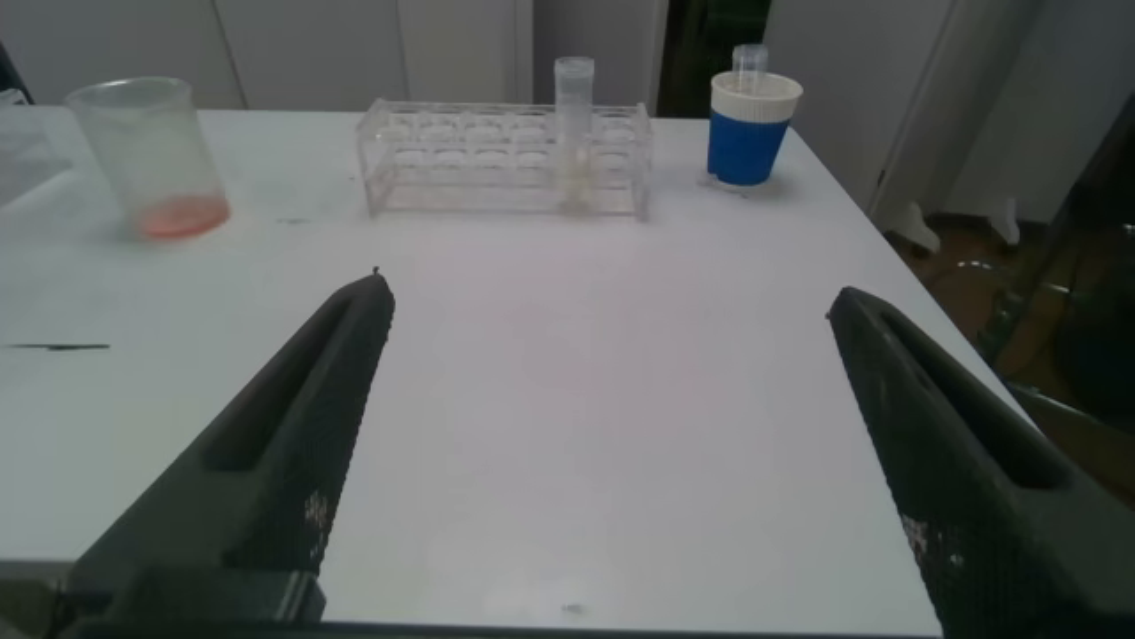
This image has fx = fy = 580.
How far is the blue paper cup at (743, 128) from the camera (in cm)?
49.6
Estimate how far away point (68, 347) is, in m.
0.360
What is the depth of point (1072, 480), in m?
0.075
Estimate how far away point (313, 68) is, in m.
1.344
